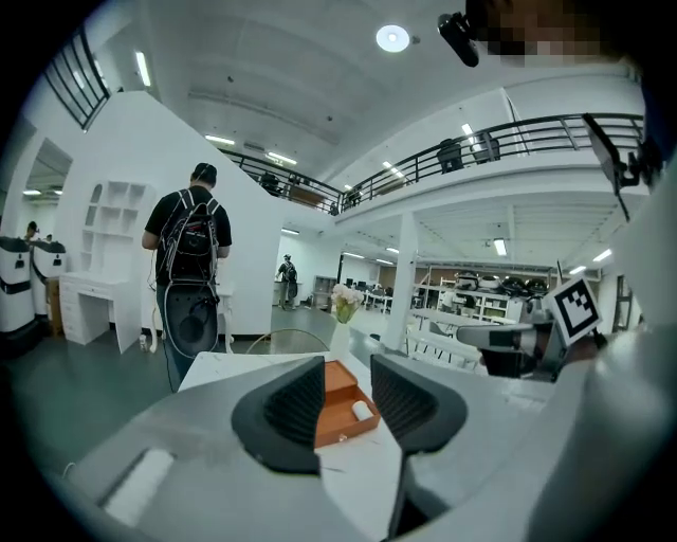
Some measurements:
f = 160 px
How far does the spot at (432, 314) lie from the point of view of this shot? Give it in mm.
2241mm.
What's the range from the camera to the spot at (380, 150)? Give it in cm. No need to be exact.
462cm.
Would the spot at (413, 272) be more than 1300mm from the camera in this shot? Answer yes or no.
Yes.
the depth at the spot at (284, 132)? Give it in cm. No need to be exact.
427cm.
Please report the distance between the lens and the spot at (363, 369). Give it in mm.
641mm.
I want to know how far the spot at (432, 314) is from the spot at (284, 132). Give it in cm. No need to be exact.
688cm.
